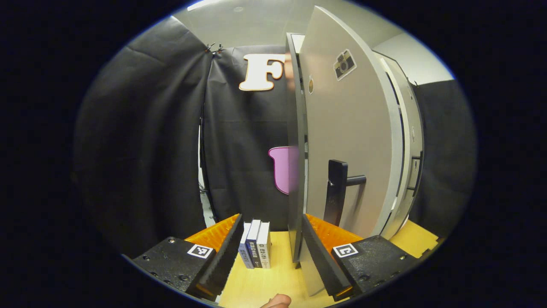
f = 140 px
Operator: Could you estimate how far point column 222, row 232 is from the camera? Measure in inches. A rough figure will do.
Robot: Approximately 4 in.
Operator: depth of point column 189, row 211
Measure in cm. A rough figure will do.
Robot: Approximately 53 cm.
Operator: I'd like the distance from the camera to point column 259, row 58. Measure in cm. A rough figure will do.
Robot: It's 59 cm away.
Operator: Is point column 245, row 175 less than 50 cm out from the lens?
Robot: Nope.
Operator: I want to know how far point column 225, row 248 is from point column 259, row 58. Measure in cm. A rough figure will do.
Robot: I get 88 cm.
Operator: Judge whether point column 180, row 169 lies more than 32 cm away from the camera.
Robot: Yep.
